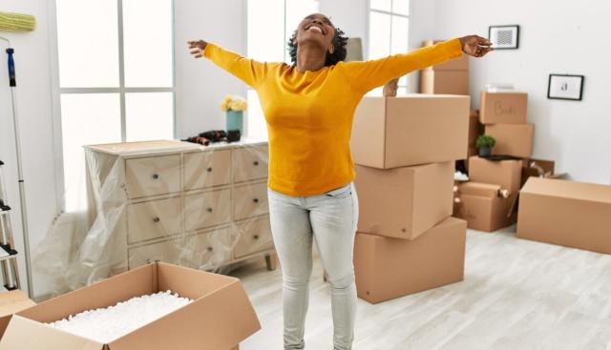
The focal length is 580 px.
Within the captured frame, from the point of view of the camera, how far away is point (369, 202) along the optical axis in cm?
296

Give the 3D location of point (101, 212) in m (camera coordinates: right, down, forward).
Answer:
(-0.95, 0.17, 2.72)

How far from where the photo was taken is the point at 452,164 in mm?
3201

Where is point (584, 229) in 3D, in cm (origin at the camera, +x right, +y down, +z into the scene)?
(190, 37, 396)

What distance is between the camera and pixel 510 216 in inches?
182

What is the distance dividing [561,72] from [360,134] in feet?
8.85

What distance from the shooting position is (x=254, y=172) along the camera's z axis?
3.27 m

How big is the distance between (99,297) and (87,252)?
606 mm

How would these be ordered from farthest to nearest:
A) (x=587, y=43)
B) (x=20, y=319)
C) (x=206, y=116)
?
(x=587, y=43) → (x=206, y=116) → (x=20, y=319)

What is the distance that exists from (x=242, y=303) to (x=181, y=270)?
354mm

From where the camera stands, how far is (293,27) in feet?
13.2

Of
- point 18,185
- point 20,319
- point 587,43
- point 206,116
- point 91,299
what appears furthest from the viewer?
point 587,43

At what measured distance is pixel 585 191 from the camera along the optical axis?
412 centimetres

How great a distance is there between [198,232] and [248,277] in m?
0.45

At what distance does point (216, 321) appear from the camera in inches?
76.1

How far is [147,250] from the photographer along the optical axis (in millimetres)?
2852

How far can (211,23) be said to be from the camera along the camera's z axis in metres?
3.42

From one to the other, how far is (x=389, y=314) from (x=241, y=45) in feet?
6.14

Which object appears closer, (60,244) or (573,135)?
(60,244)

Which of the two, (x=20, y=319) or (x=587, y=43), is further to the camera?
(x=587, y=43)

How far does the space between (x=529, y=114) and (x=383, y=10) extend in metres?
1.54

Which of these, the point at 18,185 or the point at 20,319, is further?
the point at 18,185

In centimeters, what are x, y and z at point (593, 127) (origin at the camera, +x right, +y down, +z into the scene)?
(230, -38, 464)
